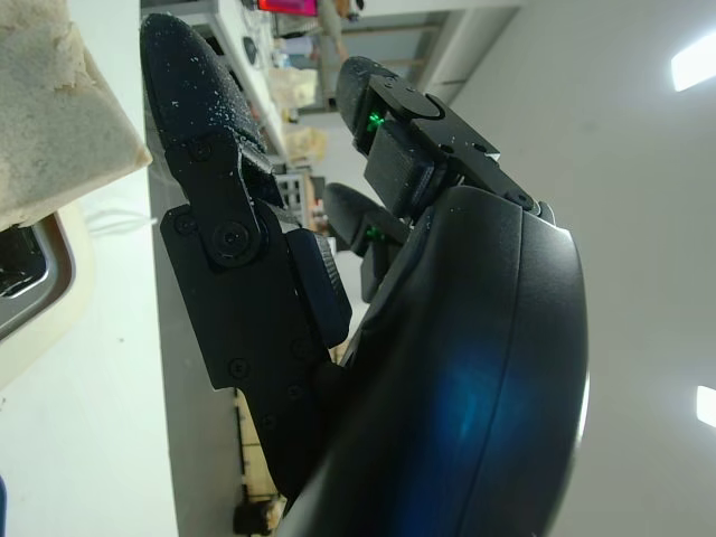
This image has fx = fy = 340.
(1) How far is it from point <178, 246> over to point <223, 355>? Use millimetres. Just the number.
Solution: 27
(2) How far is it from point <310, 379> over to point <125, 515>? Use millimetres. Just the number.
Solution: 518
(3) How far is it from point <149, 384> over to point <105, 223>? Use millimetres. Just the number.
Solution: 246
(4) Which sits further from the lens, point <178, 246> or point <125, 515>?
Solution: point <125, 515>
(5) Camera distance of point <149, 384>? Use millimetres. Just the number.
Solution: 501
